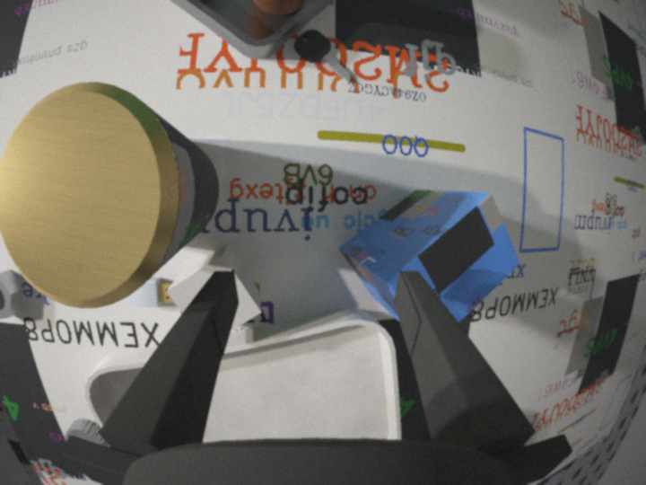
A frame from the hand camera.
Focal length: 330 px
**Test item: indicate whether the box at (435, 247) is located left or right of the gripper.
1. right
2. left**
1.

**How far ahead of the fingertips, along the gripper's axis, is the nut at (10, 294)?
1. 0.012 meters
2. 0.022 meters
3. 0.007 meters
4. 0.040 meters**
2.

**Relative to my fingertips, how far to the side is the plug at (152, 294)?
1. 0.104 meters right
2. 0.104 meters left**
2.

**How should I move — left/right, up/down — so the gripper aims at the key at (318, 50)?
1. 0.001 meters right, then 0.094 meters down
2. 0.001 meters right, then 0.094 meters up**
2.

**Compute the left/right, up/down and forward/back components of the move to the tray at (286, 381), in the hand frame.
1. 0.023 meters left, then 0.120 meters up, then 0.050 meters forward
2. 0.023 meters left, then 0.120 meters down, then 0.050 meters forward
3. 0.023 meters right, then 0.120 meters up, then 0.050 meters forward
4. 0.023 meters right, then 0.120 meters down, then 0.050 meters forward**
2.

